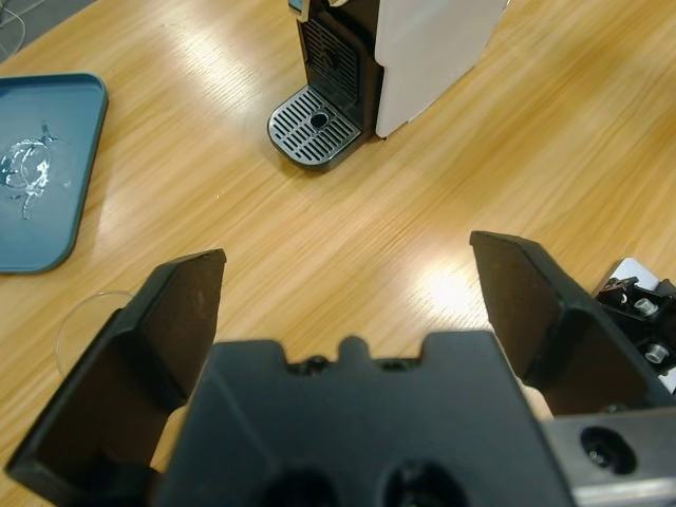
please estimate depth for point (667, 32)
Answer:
approximately 41.6 cm
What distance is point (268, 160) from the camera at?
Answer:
approximately 34.7 cm
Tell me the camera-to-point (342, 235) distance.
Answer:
approximately 32.8 cm
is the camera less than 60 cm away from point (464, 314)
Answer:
yes
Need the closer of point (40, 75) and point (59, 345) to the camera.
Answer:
point (59, 345)
